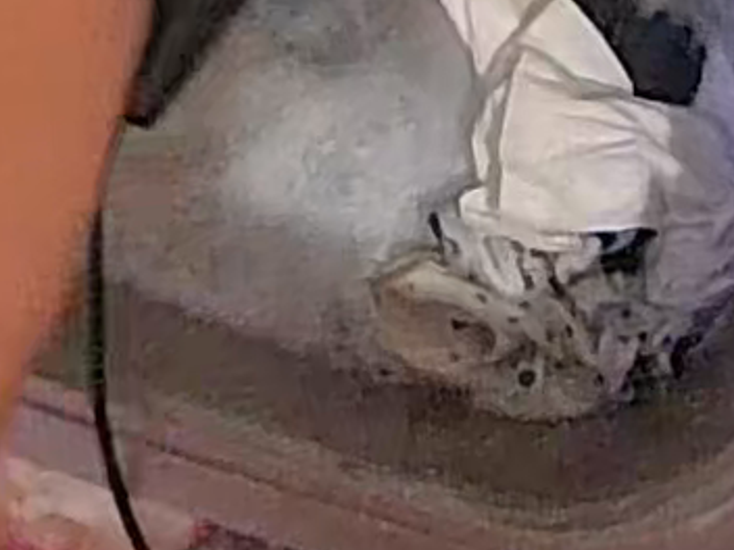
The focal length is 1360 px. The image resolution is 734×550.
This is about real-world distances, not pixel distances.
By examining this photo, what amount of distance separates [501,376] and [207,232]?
0.190 metres

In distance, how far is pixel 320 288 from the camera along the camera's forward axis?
81.0cm

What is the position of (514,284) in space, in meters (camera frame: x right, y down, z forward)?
(0.083, 0.005, 0.774)

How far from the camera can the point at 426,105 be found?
801 mm

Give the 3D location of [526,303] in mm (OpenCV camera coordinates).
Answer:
(91, 16, 778)

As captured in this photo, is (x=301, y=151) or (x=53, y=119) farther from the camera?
(x=301, y=151)

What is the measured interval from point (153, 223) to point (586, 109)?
259mm

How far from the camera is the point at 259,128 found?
2.672ft

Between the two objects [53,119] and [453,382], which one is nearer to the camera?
[53,119]

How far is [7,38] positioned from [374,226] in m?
0.453

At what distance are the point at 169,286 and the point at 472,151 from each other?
189 millimetres

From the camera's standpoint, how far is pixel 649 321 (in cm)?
79.7

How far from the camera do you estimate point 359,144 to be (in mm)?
809

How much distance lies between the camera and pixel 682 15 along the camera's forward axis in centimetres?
78.9

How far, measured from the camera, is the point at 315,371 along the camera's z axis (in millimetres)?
804

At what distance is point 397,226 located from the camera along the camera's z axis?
31.44 inches

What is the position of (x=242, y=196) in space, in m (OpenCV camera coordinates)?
(-0.070, -0.047, 0.816)

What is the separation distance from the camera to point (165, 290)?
815mm

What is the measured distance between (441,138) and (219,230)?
0.452 ft

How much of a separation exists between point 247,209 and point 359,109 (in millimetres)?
87
